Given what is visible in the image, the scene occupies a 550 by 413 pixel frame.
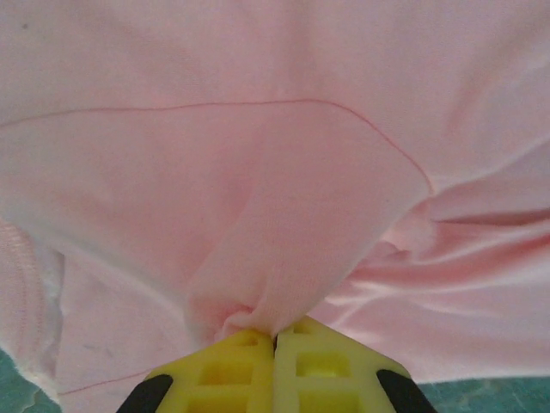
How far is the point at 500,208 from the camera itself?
0.139 metres

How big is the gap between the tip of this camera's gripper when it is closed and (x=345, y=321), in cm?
8.0

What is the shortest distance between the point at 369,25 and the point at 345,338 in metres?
0.108

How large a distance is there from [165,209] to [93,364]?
99mm

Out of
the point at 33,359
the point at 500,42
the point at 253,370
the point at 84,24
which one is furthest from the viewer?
the point at 33,359

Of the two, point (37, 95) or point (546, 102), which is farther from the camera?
point (37, 95)

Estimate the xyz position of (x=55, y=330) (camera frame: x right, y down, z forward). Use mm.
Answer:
(-114, 65, 176)

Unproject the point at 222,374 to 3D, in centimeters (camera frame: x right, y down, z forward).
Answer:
(-1.0, 3.6, 7.2)

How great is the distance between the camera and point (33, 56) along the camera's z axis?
0.484 feet

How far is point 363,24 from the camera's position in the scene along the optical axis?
0.122 meters

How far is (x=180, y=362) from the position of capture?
0.226 ft

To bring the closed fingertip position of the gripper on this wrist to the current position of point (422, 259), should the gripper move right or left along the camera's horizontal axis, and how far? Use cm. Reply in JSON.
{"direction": "right", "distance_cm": 6.4}

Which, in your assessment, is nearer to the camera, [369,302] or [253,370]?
[253,370]

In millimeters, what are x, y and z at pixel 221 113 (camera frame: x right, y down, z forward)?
(-21, -40, 145)

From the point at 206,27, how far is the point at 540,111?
5.17 inches

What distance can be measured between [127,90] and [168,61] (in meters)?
0.023

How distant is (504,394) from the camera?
0.172m

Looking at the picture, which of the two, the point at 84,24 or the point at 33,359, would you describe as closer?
the point at 84,24

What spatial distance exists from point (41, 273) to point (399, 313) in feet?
0.586

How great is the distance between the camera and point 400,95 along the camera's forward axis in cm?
12.6

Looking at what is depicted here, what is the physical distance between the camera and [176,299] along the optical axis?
0.527 ft

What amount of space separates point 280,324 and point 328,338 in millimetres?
14

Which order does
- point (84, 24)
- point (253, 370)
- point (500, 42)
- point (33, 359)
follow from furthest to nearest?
point (33, 359), point (84, 24), point (500, 42), point (253, 370)

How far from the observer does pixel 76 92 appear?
15.0 centimetres

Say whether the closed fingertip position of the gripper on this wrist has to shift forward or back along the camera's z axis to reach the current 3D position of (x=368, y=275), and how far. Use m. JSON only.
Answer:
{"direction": "forward", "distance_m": 0.057}

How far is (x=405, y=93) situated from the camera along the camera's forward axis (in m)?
0.125

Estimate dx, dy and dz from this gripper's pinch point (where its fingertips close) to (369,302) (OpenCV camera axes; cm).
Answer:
(4.5, 1.0, 6.5)
